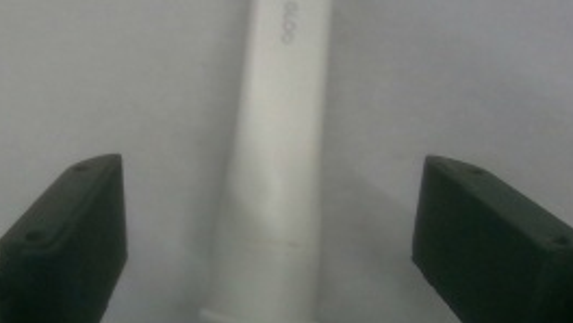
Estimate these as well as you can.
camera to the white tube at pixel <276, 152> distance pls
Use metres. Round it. 0.10
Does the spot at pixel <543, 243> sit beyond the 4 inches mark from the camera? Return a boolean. False
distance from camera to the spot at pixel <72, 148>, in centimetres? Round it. 12
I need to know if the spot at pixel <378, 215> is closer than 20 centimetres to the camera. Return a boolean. True
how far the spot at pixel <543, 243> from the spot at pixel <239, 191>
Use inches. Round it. 2
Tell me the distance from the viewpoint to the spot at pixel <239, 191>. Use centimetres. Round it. 10
